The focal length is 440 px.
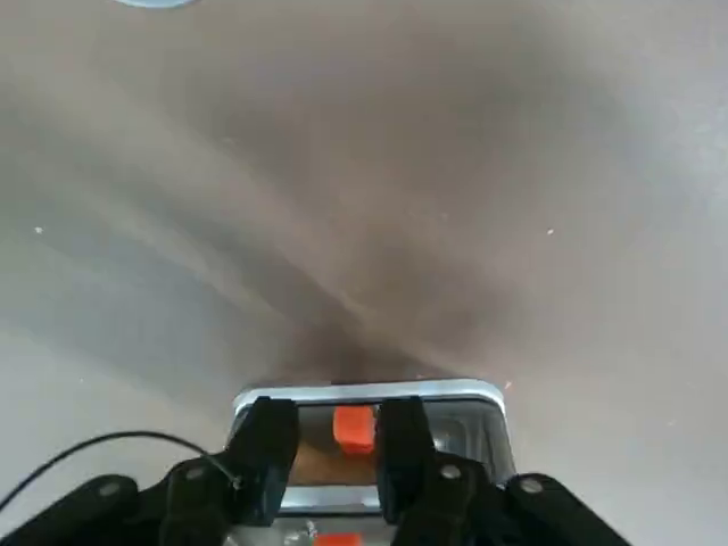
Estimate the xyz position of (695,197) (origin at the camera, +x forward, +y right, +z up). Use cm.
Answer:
(13.9, 10.5, 2.6)

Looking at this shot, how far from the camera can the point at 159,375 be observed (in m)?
0.214

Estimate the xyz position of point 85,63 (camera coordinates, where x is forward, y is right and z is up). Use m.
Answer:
(0.125, -0.081, 0.062)

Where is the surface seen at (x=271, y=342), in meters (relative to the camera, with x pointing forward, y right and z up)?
(0.194, -0.042, -0.029)

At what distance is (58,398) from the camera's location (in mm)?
232

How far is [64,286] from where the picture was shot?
7.12 inches

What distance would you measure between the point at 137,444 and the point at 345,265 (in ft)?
0.615

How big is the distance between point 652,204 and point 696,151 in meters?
0.019

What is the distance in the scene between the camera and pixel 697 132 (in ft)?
0.416

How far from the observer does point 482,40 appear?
0.115 m

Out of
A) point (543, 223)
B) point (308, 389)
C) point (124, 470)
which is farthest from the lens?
point (124, 470)

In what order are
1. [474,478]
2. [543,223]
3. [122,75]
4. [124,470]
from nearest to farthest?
1. [474,478]
2. [122,75]
3. [543,223]
4. [124,470]

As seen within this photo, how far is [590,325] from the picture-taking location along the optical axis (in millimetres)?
176

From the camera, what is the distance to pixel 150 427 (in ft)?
0.799

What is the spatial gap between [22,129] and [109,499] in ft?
0.395

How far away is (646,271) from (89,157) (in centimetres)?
19.7

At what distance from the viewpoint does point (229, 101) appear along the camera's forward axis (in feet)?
0.426

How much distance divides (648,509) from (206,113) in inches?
12.59

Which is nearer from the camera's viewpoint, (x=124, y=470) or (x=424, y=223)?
(x=424, y=223)

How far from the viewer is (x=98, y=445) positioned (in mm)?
260

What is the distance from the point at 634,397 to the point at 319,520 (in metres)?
0.151

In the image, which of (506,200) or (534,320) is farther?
(534,320)
